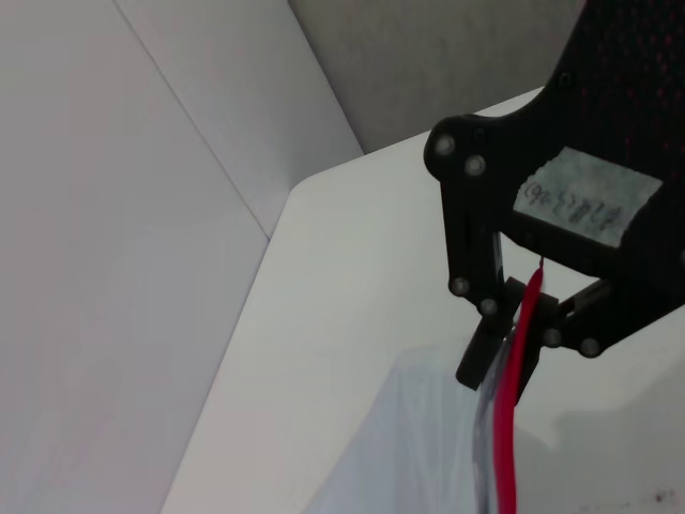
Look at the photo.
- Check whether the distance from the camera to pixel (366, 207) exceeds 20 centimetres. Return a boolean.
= true
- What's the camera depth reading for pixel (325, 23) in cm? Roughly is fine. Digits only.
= 52
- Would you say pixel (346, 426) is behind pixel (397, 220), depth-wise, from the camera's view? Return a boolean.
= false
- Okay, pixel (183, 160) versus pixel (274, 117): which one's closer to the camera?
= pixel (183, 160)
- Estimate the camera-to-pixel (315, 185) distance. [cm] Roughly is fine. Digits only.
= 44
